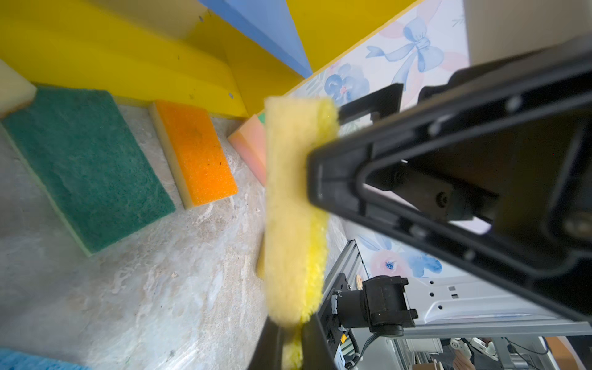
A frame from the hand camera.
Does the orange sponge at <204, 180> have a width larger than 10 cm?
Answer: No
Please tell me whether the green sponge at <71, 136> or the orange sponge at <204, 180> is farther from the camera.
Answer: The orange sponge
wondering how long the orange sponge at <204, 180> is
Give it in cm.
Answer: Roughly 11.6 cm
